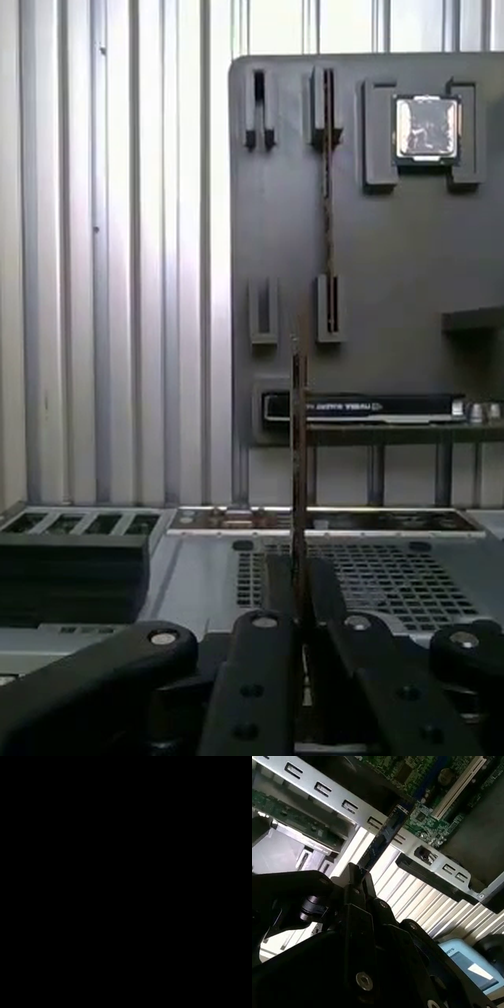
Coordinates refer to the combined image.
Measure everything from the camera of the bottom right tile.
Q1. please estimate depth for the motherboard at (435, 816)
A rough figure will do.
A1. approx. 12 inches

Q2. How much length does the ram at (383, 837) have? A rough figure will do.
A2. approx. 2 inches

Q3. How far is the ram at (383, 837) from where the picture was taken? A rough figure will do.
A3. approx. 6 inches

